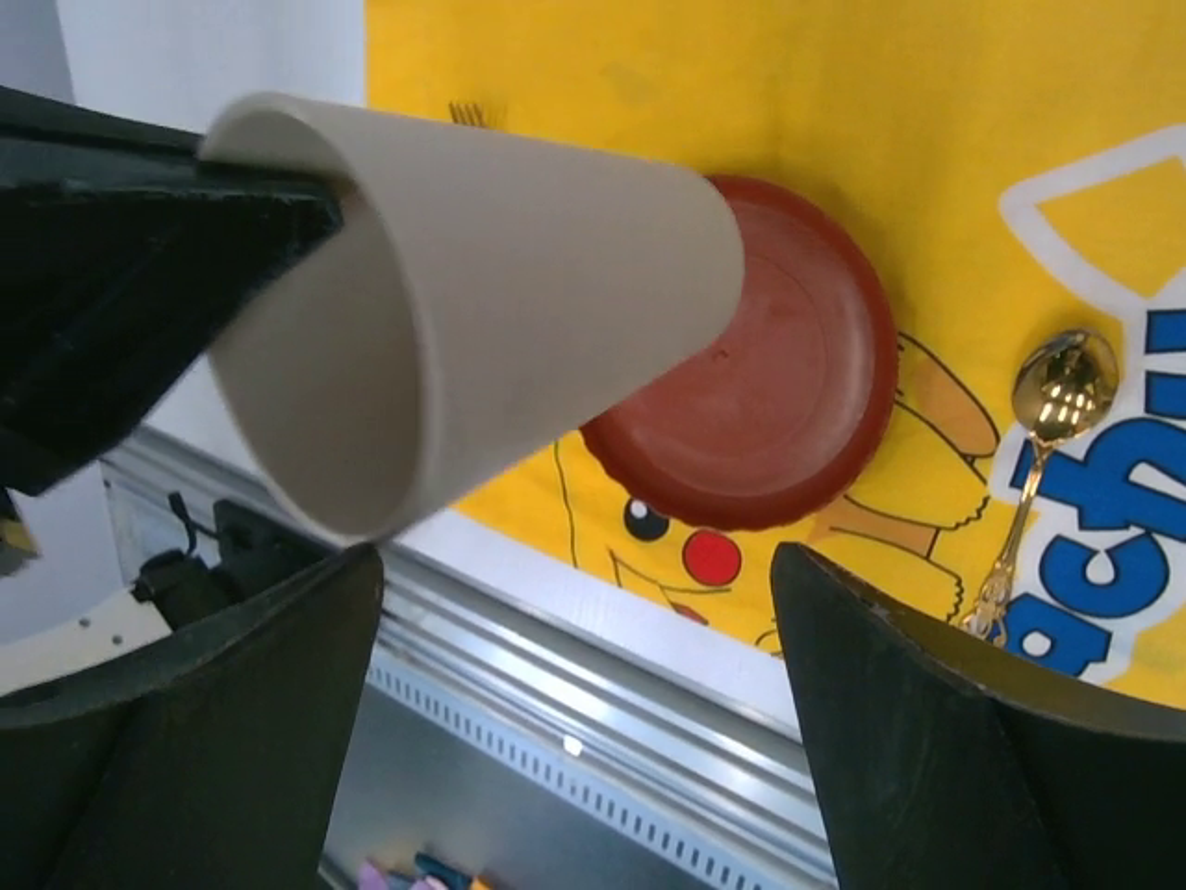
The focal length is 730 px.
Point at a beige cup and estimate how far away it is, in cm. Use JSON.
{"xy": [508, 282], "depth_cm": 12.8}
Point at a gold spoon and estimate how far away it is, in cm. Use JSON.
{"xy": [1064, 390], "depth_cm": 27.9}
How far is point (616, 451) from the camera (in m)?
0.405
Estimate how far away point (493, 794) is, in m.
0.588
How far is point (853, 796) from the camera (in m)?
0.105
